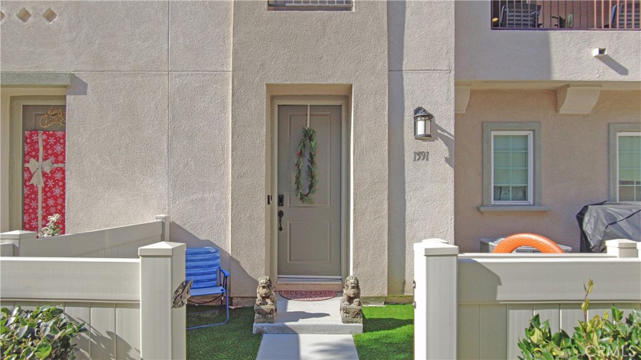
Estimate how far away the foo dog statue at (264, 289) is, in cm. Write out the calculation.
Opposite edges: (265, 275), (265, 306)
True size ≈ 35.6 cm
Size in the image = 306 - 275 = 31 px
Focal length ≈ 350 px
Distance from the camera = focal length × true size / size in the image = 350 × 35.6 / 31 = 401.9 cm
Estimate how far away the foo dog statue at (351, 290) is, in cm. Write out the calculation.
Opposite edges: (351, 275), (351, 305)
True size ≈ 35.2 cm
Size in the image = 305 - 275 = 30 px
Distance from the camera = focal length × true size / size in the image = 350 × 35.2 / 30 = 410.7 cm
